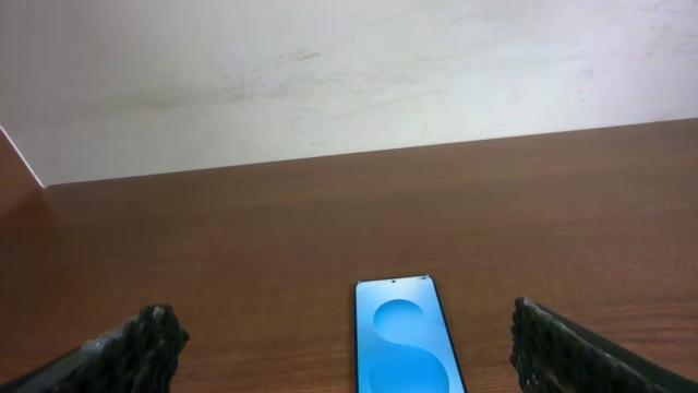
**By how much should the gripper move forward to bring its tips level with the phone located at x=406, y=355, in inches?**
~4.5 in.

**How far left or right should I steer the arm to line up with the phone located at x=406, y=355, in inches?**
Right 1.7 in.

